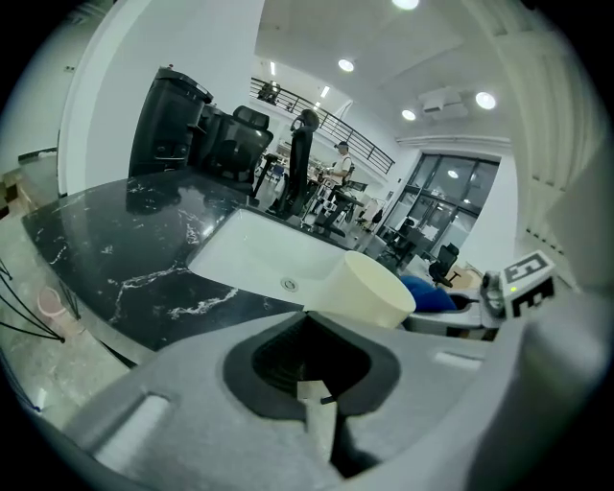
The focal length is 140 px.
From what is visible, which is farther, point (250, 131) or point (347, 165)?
point (347, 165)

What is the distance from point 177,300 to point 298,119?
1148mm

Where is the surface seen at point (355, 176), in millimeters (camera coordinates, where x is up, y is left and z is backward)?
(3001, -2249, -6126)

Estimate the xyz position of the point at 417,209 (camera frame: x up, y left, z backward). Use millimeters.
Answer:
(1216, -4137, -4538)

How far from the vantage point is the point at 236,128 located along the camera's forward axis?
39.98 inches

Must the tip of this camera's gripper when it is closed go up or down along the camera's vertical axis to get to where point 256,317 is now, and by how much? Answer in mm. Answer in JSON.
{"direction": "down", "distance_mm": 22}

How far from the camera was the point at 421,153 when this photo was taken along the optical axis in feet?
14.952

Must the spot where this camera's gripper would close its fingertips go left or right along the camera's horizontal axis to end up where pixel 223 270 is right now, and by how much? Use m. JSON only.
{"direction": "left", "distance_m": 0.119}

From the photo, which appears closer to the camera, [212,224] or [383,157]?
[212,224]

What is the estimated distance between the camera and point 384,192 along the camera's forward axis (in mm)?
5797

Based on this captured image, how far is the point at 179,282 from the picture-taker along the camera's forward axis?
0.115 meters

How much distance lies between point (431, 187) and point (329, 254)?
6.194m

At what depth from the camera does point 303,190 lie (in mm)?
895

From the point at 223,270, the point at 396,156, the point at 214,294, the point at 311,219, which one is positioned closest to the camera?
the point at 214,294

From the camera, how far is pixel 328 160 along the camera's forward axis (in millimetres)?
5377

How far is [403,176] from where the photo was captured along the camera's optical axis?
5048 millimetres

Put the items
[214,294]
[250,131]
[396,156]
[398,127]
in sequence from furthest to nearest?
[396,156]
[398,127]
[250,131]
[214,294]

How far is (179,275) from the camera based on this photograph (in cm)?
12.0

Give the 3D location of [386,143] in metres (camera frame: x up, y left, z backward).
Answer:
(4.416, -3.554, -5.233)

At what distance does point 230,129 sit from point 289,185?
0.807 m

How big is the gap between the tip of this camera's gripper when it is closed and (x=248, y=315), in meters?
0.070

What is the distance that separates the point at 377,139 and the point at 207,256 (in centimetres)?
743.6

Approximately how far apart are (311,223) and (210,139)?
1.275m

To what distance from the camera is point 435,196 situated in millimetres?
3988

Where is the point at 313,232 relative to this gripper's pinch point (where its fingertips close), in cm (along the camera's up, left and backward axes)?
(8.7, -1.6, -38.5)

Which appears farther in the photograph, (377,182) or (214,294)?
(377,182)

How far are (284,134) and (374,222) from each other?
4962mm
